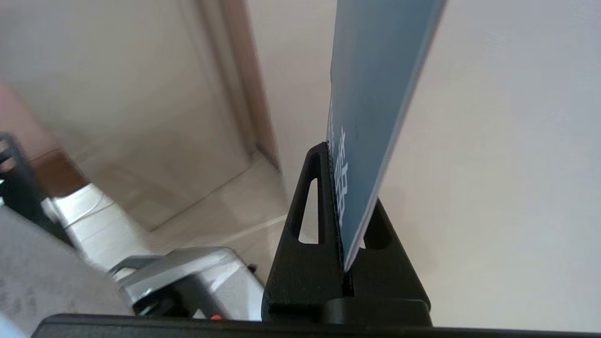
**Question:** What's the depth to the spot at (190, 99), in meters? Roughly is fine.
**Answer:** 0.83 meters

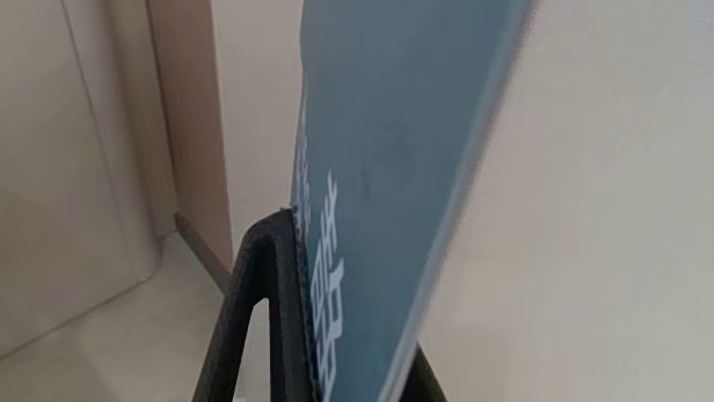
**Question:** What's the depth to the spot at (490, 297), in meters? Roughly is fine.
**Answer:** 0.42 meters

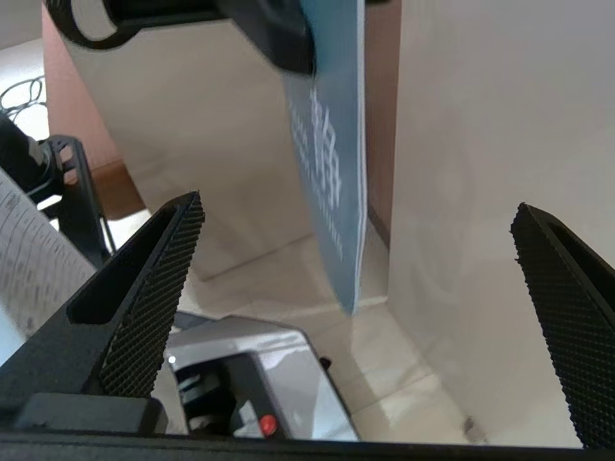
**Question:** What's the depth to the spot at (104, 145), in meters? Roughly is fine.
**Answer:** 0.80 meters

